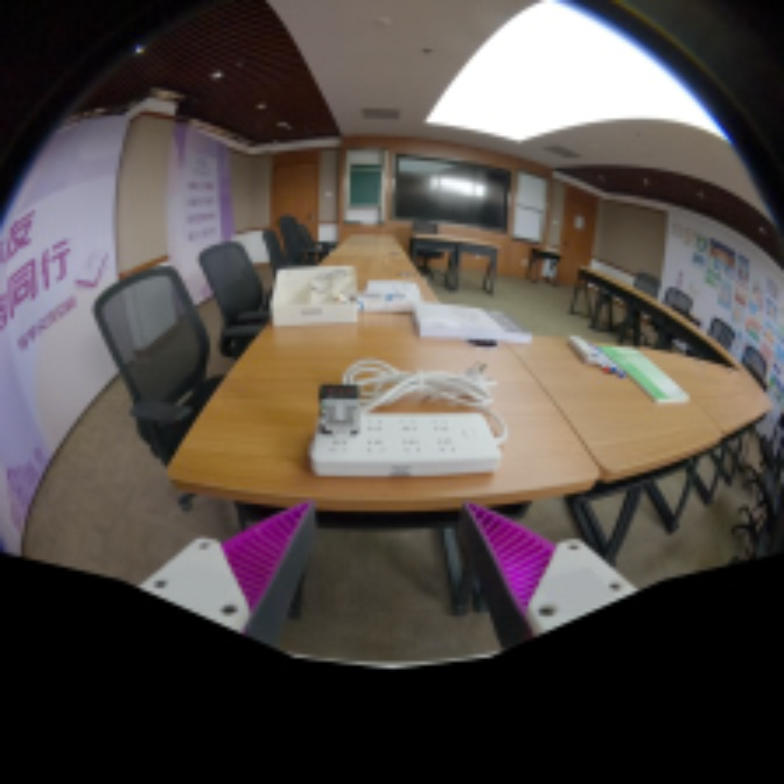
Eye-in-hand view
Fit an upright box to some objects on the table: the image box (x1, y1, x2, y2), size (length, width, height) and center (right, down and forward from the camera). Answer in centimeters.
- white power strip: [312, 413, 500, 476]; [21.3, 7.8, 2.8]; [1.7, 6.7, 36.5] cm

